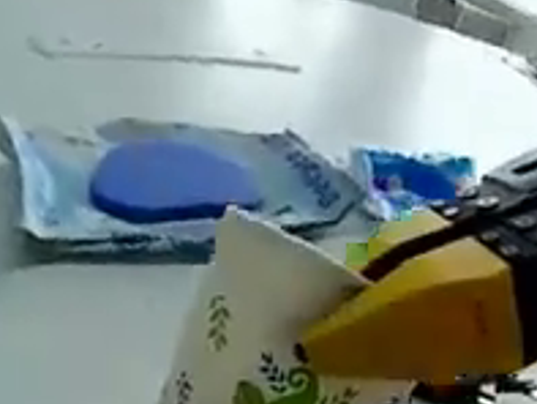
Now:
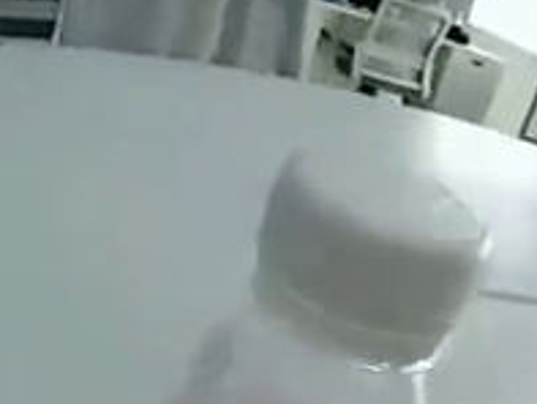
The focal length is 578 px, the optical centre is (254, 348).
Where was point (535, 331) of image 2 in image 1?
[159, 74]
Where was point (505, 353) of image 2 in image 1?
[116, 85]
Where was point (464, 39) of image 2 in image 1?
out of view
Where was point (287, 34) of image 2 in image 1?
out of view
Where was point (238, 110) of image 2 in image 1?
out of view
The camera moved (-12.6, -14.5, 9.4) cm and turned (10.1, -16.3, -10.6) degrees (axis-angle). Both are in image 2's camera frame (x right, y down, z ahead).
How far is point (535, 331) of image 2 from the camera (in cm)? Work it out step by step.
Same point in image 1: (159, 74)
Lens distortion: too large to triangulate
Depth by eye ≈ 41.5 cm
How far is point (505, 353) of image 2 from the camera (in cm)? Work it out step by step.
Same point in image 1: (116, 85)
Lens distortion: too large to triangulate
Depth by eye ≈ 37.8 cm
